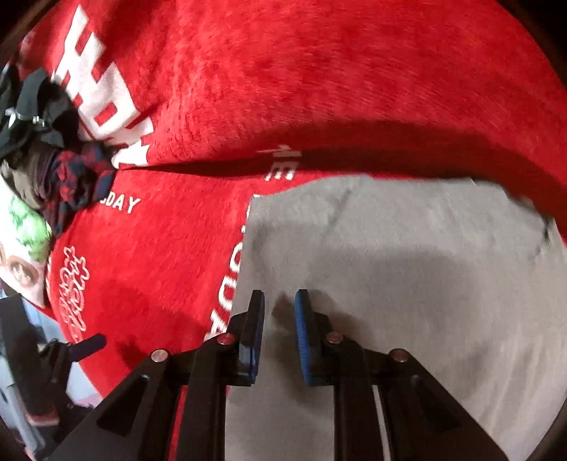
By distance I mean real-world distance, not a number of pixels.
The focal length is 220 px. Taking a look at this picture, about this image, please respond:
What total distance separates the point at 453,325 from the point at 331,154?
18.2 centimetres

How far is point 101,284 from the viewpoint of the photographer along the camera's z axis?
0.249 m

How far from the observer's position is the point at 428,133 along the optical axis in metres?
0.101

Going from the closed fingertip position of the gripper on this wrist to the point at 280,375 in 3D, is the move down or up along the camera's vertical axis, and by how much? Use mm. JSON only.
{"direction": "down", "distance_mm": 56}

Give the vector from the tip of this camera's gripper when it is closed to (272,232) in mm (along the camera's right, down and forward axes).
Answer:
(-6, -44, 44)

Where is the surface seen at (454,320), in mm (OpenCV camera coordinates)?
(125, 56, 109)

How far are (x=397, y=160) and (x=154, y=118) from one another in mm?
267

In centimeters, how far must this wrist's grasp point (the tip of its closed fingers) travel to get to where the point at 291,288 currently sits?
2.5

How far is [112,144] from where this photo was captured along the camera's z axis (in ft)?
0.898

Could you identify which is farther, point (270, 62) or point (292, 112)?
point (292, 112)

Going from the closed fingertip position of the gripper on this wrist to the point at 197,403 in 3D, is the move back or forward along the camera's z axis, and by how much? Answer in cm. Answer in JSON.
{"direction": "back", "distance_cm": 8.3}

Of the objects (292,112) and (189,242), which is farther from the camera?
(189,242)

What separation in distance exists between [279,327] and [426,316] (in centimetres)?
10.5

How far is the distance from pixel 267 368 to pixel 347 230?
0.116 meters

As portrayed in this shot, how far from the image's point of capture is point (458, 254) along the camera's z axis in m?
0.126

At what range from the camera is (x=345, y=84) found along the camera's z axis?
0.094 m

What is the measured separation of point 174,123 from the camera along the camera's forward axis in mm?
178

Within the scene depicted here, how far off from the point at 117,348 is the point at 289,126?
1.109ft

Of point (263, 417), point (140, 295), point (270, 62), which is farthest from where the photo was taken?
point (140, 295)

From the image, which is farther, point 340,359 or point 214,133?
point 214,133

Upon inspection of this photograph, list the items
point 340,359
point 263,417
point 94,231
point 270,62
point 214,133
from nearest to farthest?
point 340,359, point 270,62, point 263,417, point 214,133, point 94,231

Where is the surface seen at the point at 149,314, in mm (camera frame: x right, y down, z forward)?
(-157, 88, 222)

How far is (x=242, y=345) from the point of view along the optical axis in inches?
2.95

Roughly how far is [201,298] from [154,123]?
0.220 metres

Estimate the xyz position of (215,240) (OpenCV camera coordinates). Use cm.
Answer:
(-6.8, -0.1, 23.2)

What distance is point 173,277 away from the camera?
23.1 cm

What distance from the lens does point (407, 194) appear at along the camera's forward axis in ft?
0.498
